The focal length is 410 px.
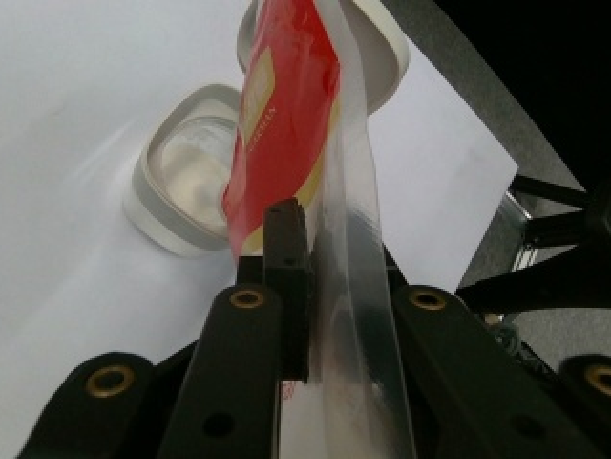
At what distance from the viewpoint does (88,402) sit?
0.05 metres

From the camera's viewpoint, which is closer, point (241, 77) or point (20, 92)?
point (20, 92)

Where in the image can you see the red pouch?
(285,106)

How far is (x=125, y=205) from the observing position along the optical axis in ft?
0.90

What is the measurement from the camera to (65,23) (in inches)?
10.78

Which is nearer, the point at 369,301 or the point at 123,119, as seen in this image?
the point at 369,301

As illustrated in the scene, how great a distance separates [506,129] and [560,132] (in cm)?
15.4

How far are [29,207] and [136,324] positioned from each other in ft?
0.33

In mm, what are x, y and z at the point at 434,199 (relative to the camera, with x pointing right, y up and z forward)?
(124, 29, 414)

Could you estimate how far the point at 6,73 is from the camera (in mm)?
252

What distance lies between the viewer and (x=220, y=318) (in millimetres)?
71

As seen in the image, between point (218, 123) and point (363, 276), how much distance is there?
18.5 cm

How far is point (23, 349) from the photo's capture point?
9.24 inches

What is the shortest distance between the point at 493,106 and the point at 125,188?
1.38 meters

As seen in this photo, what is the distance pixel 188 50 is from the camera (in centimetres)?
31.5

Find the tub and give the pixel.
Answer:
(178,188)

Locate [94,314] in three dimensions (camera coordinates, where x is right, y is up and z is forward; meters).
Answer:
(-0.137, -0.055, 0.257)

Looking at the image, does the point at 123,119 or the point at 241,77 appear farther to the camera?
the point at 241,77

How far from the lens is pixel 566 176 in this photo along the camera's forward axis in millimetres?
1507
